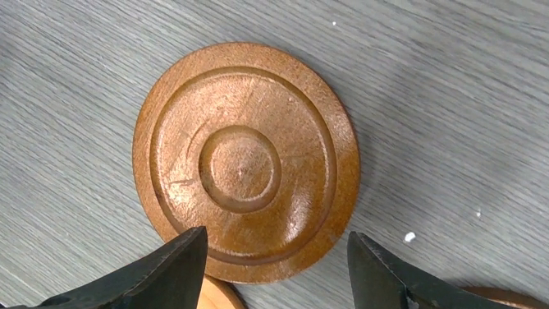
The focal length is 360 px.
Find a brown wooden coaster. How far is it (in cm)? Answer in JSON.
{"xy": [246, 151], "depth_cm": 16.0}
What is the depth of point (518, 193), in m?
0.14
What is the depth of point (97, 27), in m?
0.17
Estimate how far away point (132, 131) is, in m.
0.18
